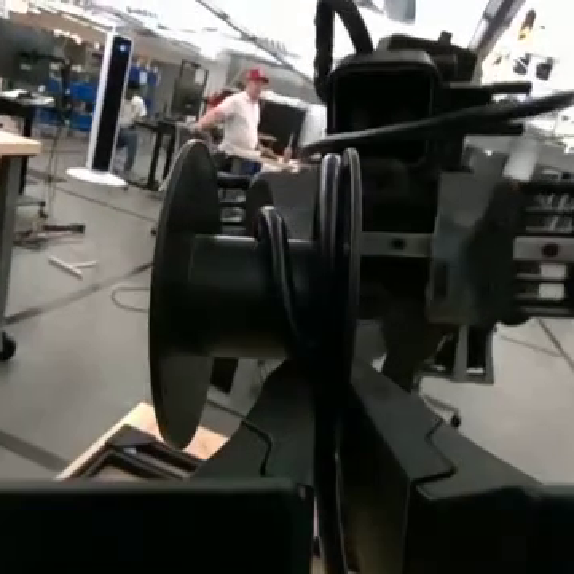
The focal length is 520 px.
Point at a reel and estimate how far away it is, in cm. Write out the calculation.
Pixel: (255, 295)
Edge pixels: (152, 291), (356, 304)
Size in the image = √((356 − 152)² + (304 − 291)²) = 204 px
Physical size ≈ 3.9 cm
Depth = focal length × physical size / size in the image = 520 × 3.9 / 204 = 9.9 cm
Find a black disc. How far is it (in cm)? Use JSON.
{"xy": [169, 343], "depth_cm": 10.8}
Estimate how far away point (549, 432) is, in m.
3.291
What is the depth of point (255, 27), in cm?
538.3
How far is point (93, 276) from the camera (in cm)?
383.2
